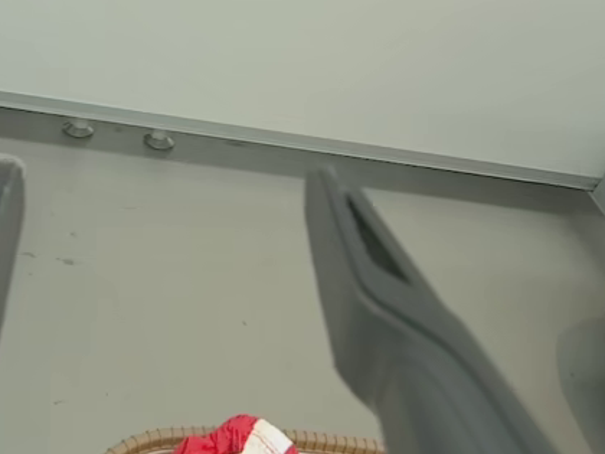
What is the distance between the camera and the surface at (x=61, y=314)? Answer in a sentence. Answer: From the lens, the surface at (x=61, y=314) is about 65.0 cm away.
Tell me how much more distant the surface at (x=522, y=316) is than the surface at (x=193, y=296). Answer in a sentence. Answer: The distance from the camera to the surface at (x=522, y=316) exceeds that to the surface at (x=193, y=296) by 13.7 cm.
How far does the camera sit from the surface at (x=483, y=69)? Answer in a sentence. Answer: From where the picture was taken, the surface at (x=483, y=69) is about 82.9 cm away.
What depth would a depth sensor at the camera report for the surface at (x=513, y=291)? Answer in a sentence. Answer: The range from the camera to the surface at (x=513, y=291) is 88.9 cm.
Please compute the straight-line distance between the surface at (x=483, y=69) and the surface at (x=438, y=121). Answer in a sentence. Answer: A string stretched from the surface at (x=483, y=69) to the surface at (x=438, y=121) would measure 7.9 cm.
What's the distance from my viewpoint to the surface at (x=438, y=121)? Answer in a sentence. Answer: The z-distance from the camera to the surface at (x=438, y=121) is 87.2 cm.
